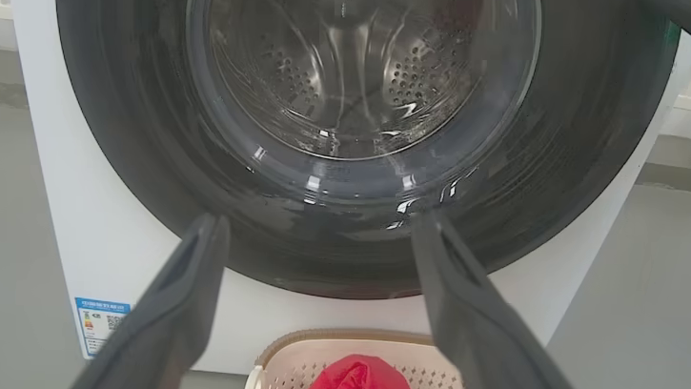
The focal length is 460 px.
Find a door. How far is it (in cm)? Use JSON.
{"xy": [128, 53], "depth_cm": 38.4}
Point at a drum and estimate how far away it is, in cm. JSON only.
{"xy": [356, 64], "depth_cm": 45.5}
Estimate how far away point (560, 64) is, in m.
0.373
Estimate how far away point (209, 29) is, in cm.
42.1
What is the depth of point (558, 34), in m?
0.362
